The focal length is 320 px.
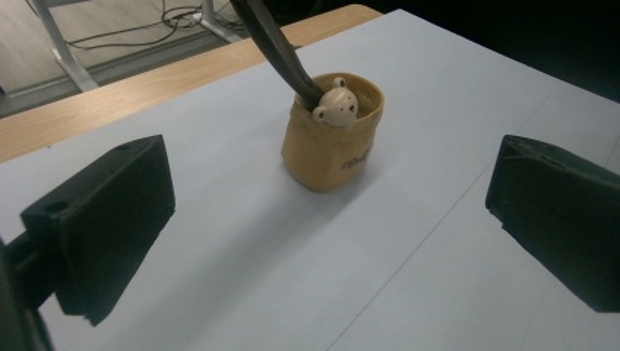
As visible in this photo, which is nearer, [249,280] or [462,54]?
[249,280]

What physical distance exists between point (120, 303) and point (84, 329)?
0.023 m

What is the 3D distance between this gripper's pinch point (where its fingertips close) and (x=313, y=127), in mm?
139

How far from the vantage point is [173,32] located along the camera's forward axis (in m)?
1.786

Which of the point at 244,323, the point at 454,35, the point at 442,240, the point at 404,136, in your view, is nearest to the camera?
the point at 244,323

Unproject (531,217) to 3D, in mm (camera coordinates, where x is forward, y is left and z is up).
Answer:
(71, -50, -9)

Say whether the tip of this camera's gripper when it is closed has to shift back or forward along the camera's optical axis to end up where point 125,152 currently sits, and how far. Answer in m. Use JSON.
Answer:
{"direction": "back", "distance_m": 0.036}

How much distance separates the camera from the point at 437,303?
234 mm

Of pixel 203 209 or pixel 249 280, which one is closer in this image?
pixel 249 280

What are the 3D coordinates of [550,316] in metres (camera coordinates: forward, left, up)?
(0.236, -0.180, -0.106)

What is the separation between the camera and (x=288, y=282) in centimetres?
23.3

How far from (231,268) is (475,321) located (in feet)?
0.597

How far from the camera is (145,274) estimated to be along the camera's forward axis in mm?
226

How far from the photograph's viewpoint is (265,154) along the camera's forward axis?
317 millimetres

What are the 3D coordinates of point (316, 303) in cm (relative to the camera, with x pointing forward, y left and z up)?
(22.6, -0.5, -9.1)

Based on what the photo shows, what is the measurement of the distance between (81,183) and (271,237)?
20.2 centimetres

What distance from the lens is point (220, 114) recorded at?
13.75 inches

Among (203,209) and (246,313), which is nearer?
(246,313)

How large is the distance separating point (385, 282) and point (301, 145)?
126 mm

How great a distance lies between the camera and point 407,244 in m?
0.264

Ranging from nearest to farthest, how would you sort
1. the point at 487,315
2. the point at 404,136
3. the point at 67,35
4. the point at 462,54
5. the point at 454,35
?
1. the point at 487,315
2. the point at 404,136
3. the point at 462,54
4. the point at 454,35
5. the point at 67,35

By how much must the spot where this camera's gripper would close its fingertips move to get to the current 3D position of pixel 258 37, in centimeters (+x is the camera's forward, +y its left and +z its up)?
(3.5, 2.8, 5.8)

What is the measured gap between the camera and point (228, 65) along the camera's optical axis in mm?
455

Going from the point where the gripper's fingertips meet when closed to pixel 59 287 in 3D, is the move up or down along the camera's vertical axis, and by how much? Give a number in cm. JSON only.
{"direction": "down", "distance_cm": 2.5}

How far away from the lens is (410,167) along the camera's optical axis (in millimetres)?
325

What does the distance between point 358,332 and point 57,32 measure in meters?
1.731

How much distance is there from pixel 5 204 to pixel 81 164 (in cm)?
5.9
